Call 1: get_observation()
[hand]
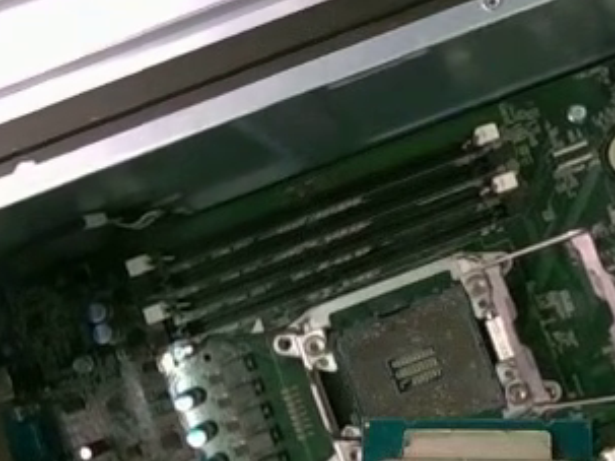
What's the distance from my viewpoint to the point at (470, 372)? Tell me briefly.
Maybe 31.9 cm.
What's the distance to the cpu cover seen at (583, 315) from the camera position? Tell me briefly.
Approximately 31.6 cm.
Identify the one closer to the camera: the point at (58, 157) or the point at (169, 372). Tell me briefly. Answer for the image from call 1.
The point at (58, 157) is closer to the camera.
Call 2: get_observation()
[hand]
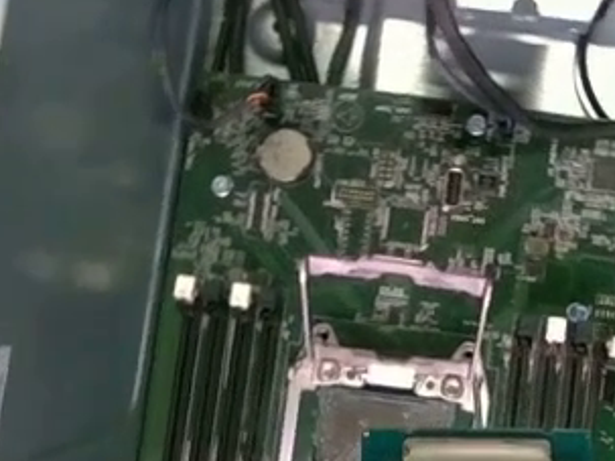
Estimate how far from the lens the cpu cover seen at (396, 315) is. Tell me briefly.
Somewhere near 30.5 cm.
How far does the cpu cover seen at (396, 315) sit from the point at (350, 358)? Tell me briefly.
Roughly 2.4 cm in a straight line.
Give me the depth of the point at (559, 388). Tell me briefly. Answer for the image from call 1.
Approximately 31.5 cm.
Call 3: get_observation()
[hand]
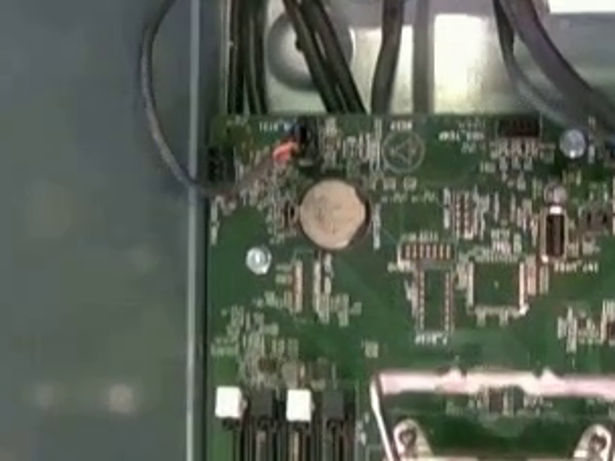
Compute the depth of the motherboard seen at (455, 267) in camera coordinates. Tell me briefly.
I'd say 23.7 cm.
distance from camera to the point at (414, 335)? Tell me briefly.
Looks like 24.0 cm.
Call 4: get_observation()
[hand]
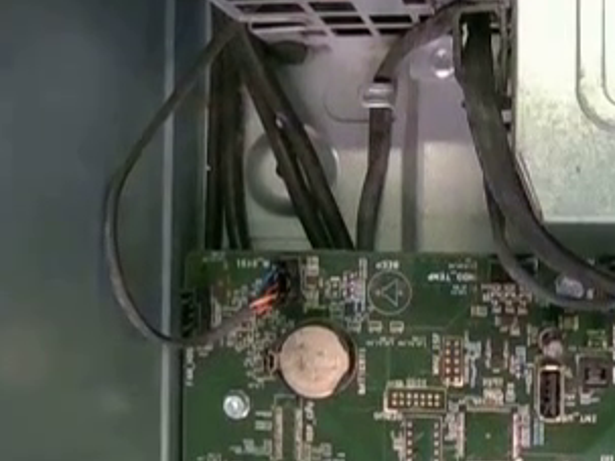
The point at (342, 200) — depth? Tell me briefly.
Roughly 24.6 cm from the viewpoint.
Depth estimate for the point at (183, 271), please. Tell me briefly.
That's 24.2 cm.
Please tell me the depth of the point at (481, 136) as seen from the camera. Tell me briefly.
Maybe 15.2 cm.
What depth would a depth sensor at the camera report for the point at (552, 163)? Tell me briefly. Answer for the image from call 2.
30.0 cm, roughly.
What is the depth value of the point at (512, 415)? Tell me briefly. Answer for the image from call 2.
Around 29.1 cm.
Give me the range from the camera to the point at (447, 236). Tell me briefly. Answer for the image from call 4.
Around 23.7 cm.
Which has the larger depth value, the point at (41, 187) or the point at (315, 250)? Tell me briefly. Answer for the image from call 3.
It's the point at (315, 250).
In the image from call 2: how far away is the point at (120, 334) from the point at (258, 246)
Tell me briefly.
That's roughly 5.9 cm.
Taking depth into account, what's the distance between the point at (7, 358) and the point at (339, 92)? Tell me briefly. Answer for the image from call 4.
Somewhere around 12.5 cm.
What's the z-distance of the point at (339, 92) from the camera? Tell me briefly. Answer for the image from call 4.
The point at (339, 92) sits about 24.8 cm away.
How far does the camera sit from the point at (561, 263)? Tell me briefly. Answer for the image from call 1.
About 31.8 cm from the camera.
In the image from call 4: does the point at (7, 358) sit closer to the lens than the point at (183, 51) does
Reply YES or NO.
YES.
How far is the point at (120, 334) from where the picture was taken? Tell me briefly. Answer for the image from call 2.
About 29.1 cm from the camera.
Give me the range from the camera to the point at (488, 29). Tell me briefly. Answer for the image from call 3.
Maybe 24.7 cm.
